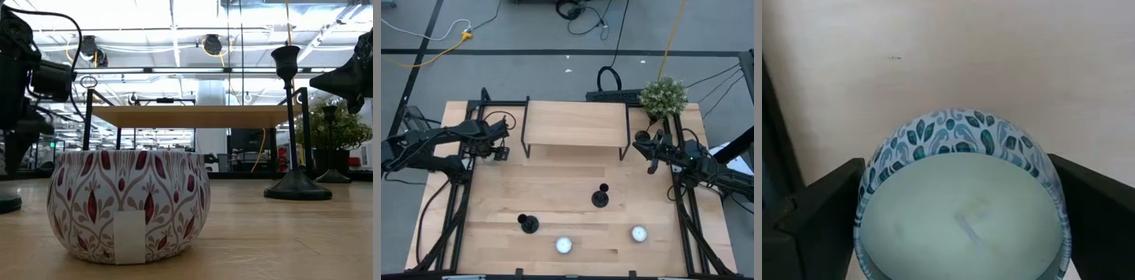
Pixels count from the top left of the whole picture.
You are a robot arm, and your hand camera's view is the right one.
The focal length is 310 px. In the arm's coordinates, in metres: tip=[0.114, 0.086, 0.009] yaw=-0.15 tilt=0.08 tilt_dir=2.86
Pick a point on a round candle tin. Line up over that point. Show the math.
Round candle tin: at (959, 200)
Where the gripper would land: (950, 167)
Gap right in the image ≈ 0.002 m
Gap up in the image ≈ 0.007 m, ignoring height (the point only appears below the landing spot because of the viewpoint)
Image right, in the arm's axes = (cos(yaw), sin(yaw)) = (cos(-0.15), sin(-0.15)) = (0.989, -0.149)
Image up, in the arm's axes = (-sin(yaw), cos(yaw)) = (0.149, 0.989)
Move = gap right × image right + gap up × image up = 0.002 × (0.989, -0.149) + 0.007 × (0.149, 0.989) = (0.003, 0.007) m
Goal = tip + move = (0.114, 0.086) + (0.003, 0.007) = (0.117, 0.093) m
Length of the move = √(0.003² + 0.007²) = 0.008 m
Lined up already (within 0.02 m)? 0.008 < 0.02, so yes
